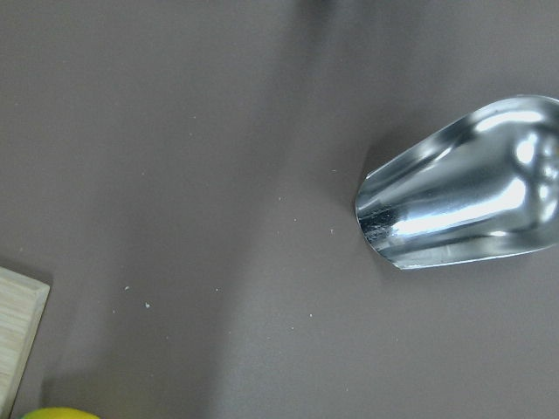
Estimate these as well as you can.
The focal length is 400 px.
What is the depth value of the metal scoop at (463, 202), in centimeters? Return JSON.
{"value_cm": 26.8}
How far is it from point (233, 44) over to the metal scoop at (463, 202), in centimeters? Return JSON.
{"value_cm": 19.0}
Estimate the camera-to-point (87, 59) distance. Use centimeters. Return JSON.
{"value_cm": 28.3}
